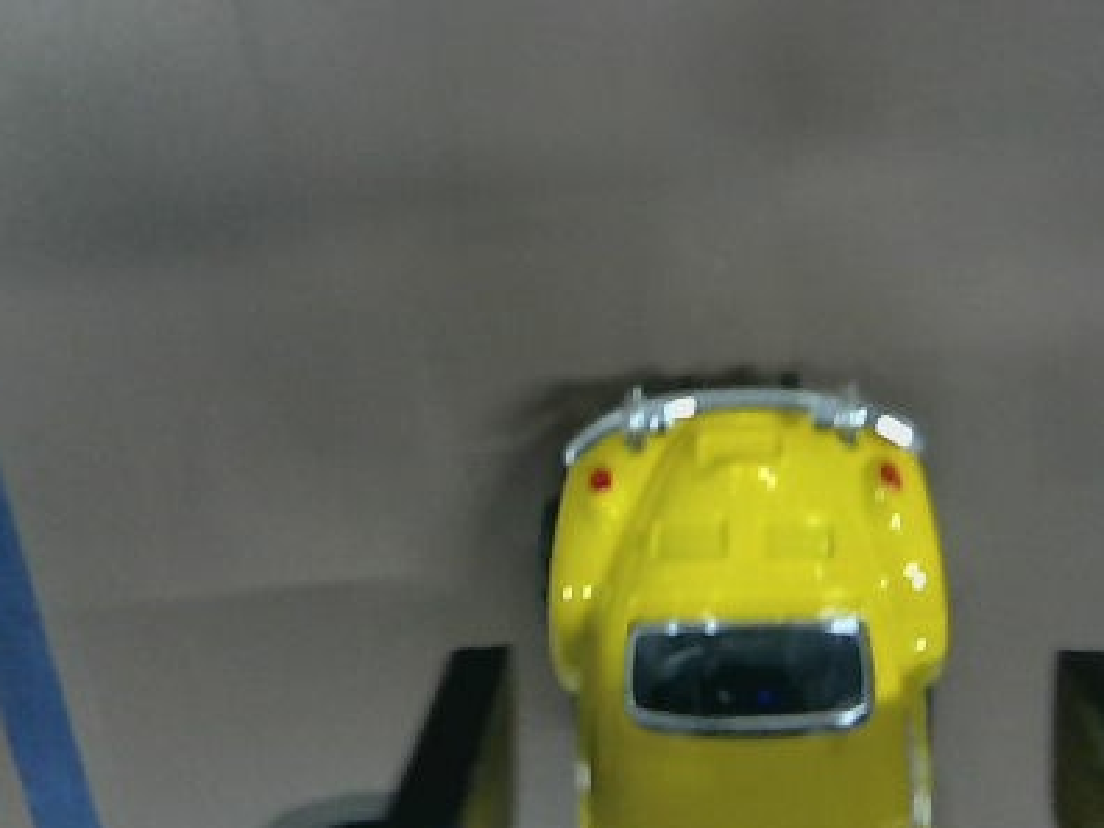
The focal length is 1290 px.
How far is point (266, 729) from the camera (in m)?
0.183
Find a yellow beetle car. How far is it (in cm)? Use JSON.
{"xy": [745, 592], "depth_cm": 14.2}
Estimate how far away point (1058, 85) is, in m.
0.149
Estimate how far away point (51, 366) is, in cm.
16.7
